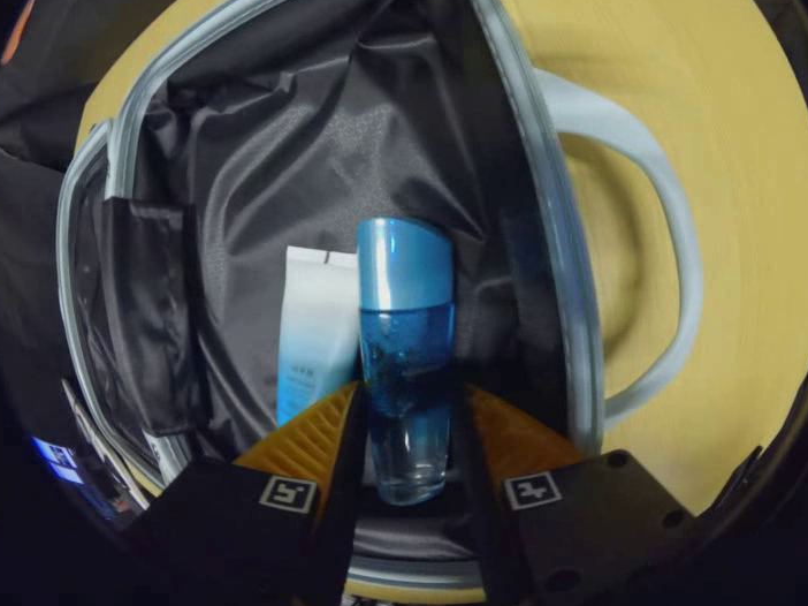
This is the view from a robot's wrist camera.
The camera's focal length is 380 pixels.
For an observer way out past the handle and the blue bottle located at (x=405, y=343), facing the camera, which would be the foreground object, the handle or the blue bottle located at (x=405, y=343)? -> the handle
Turn the picture a quarter turn counterclockwise: would the handle be above or below the blue bottle located at (x=405, y=343)? -> above
If this photo were rotated 90 degrees clockwise, would the blue bottle located at (x=405, y=343) be above or below the handle? -> above
If the handle and the blue bottle located at (x=405, y=343) were slid sideways until both sat on one line of sight from the camera, which would block the view of the other, the blue bottle located at (x=405, y=343) or the handle? -> the blue bottle
